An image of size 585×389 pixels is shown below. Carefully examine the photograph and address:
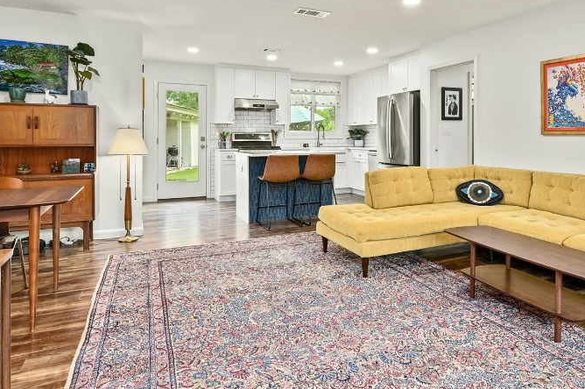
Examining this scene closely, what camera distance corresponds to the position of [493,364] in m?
2.24

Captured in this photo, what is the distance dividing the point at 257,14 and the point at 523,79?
3096mm

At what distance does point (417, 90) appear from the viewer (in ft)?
20.8

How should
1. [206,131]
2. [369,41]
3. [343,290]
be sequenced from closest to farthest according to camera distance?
[343,290] < [369,41] < [206,131]

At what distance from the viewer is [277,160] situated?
5450mm

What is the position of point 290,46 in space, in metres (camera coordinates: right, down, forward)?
(-0.02, -2.26, 6.31)

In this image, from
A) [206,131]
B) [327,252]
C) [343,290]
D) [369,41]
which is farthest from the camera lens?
[206,131]

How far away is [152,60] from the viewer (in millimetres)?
7703

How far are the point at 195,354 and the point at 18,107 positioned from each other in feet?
11.4

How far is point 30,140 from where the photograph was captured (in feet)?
15.1

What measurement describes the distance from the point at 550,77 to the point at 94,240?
5.35 meters

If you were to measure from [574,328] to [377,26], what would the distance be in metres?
3.86

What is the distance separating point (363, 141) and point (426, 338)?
6.88 m

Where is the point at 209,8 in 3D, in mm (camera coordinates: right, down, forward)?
(-868, -1995, 4453)

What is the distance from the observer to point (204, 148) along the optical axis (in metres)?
8.32

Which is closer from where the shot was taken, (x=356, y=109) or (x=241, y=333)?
(x=241, y=333)

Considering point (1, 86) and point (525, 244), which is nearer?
point (525, 244)

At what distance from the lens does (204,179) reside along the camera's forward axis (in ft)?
27.7

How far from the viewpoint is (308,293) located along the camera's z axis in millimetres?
3298

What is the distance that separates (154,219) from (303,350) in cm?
442

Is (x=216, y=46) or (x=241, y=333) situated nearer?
(x=241, y=333)

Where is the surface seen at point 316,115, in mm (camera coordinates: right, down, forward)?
(553, -1753, 9141)

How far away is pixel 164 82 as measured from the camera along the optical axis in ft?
25.9
